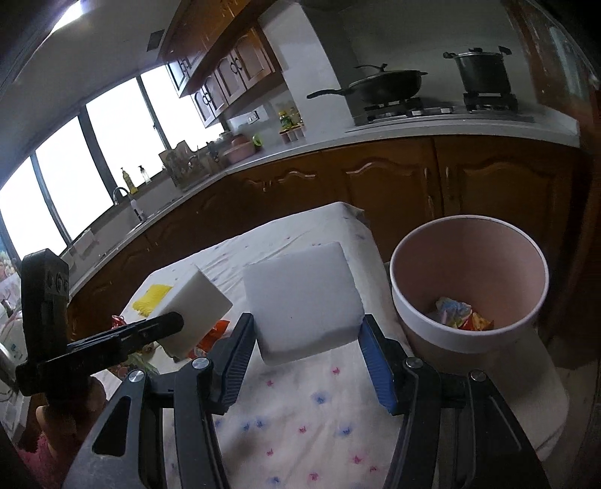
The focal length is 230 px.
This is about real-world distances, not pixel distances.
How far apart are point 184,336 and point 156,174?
2036mm

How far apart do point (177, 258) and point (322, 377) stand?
4.841ft

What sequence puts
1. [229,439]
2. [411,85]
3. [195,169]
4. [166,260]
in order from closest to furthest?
[229,439], [411,85], [166,260], [195,169]

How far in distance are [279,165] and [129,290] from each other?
4.052ft

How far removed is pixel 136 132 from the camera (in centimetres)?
151.9

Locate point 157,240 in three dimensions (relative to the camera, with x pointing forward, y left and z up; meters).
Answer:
(1.294, 0.968, 0.120)

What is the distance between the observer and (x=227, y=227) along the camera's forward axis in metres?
1.59

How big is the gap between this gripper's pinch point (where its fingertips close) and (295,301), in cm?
1.8

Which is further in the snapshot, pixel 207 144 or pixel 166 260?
pixel 207 144

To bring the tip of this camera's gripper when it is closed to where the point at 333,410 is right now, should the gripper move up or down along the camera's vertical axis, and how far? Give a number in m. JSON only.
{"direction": "down", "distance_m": 0.096}

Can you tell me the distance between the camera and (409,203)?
73.4 centimetres

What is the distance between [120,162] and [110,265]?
108.5 cm

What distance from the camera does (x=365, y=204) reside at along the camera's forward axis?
2.911 feet

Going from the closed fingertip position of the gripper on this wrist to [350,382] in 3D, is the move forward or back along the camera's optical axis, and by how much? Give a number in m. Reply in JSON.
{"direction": "forward", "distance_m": 0.059}

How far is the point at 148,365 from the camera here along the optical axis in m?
0.27

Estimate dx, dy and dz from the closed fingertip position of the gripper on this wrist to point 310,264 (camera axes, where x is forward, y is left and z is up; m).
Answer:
(0.004, -0.002, 0.033)

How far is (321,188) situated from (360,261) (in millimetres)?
749

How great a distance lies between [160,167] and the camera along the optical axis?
1.72 m

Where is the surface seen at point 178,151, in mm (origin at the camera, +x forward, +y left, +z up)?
(1572, 1048, 891)

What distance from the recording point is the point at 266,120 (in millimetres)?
1706

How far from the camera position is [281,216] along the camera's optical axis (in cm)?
135.5

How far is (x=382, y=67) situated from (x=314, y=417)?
3.683 ft

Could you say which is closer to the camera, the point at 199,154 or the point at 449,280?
the point at 449,280

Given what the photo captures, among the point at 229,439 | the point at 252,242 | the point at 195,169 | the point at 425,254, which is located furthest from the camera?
the point at 195,169

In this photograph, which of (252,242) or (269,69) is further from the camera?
(269,69)

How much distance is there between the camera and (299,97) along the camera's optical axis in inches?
42.57

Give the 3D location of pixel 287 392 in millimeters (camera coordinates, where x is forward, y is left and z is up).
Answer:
(202, 17, -132)
